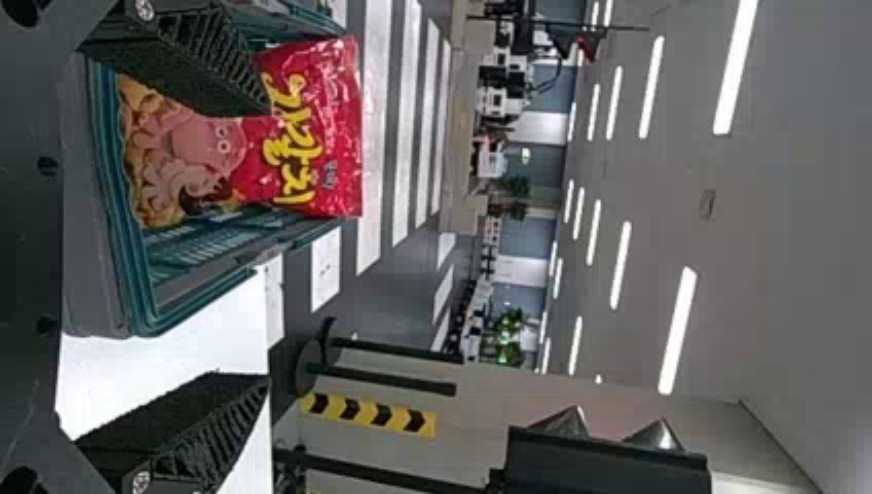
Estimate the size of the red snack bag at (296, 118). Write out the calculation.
Actual size ≈ 15.1 cm
Edge pixels: (296, 44), (296, 208)
Size in the image = 208 − 44 = 164 px
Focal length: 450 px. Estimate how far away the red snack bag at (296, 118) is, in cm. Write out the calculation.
Distance from the camera = focal length × actual size / size in the image = 450 × 15.1 / 164 = 41.4 cm
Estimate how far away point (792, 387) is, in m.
2.416
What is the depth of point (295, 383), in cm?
246.2
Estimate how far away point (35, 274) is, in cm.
11.1
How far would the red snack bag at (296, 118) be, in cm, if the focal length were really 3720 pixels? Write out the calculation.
Distance from the camera = focal length × actual size / size in the image = 3720 × 15.1 / 164 = 342.5 cm
